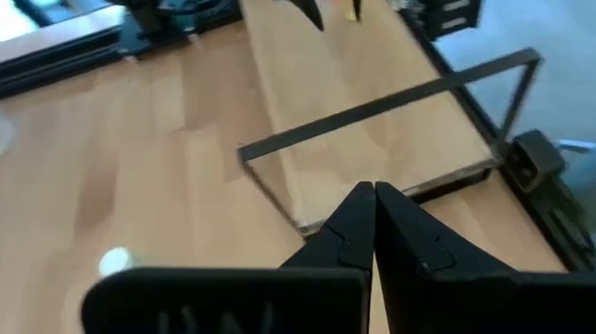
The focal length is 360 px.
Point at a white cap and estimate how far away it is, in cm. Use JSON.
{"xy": [113, 261], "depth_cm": 31.7}
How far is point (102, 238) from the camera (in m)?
0.402
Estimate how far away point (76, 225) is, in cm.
41.8
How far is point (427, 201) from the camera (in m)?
0.373
